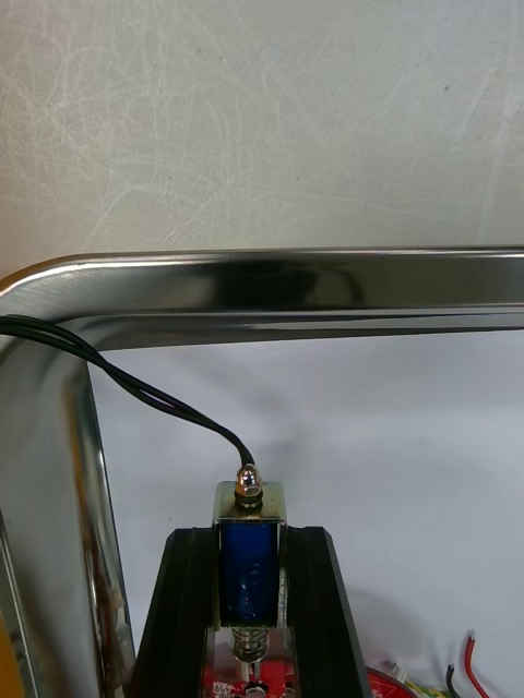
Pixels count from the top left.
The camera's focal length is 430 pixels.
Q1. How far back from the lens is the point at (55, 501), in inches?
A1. 4.4 in

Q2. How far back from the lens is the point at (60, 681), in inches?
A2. 4.6 in

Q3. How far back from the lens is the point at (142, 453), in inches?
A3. 4.8 in

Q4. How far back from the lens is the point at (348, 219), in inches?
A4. 4.3 in

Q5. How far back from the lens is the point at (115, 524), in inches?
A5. 5.0 in

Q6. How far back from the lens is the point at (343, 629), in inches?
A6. 2.9 in

